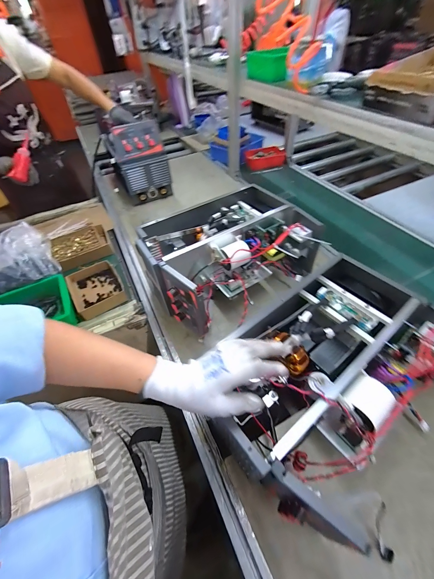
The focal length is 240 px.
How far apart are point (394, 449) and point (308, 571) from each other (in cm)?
25.6

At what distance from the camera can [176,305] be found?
589 mm

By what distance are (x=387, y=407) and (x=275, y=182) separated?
116.7 cm

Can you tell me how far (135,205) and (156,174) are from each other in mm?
179

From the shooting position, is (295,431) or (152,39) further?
(152,39)

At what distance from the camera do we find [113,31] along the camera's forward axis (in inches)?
67.74

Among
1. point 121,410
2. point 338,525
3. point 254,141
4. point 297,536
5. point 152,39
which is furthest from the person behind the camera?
point 152,39

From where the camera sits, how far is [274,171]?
4.297 ft

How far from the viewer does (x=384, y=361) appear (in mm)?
404

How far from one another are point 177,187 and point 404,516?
5.058 feet

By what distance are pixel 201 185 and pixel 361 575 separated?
60.86 inches

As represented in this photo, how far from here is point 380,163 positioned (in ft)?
4.734

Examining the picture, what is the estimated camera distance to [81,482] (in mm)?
186

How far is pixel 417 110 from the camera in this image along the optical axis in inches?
20.72

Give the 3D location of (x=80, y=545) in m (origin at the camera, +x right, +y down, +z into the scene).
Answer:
(-0.100, 0.188, 0.176)

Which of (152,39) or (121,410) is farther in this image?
(152,39)

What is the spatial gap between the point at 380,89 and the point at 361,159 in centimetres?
110.8

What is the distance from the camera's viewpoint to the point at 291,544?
0.388 metres

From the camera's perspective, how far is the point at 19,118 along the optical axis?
0.923 m

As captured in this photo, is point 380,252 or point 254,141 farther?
point 254,141

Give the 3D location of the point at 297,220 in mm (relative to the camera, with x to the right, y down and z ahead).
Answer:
(239, -206, 711)

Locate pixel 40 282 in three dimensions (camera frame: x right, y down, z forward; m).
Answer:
(-0.531, -0.022, 0.721)

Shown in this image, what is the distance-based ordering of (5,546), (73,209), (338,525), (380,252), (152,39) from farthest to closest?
(152,39) → (73,209) → (380,252) → (338,525) → (5,546)
